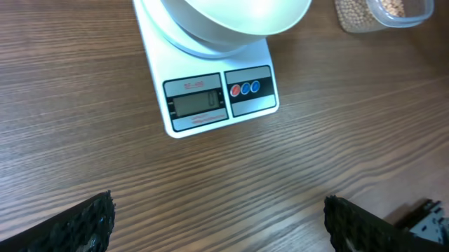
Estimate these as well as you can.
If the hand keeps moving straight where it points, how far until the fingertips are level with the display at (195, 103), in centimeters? Something like 16.4 cm.
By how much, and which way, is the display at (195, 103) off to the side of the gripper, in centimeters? Roughly 3.2 cm left for the display at (195, 103).
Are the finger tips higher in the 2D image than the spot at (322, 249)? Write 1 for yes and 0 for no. 1.
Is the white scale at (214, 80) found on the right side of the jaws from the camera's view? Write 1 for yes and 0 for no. 0
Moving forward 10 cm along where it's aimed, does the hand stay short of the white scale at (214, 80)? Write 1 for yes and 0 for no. 1
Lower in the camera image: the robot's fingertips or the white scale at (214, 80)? The robot's fingertips are lower in the camera image.
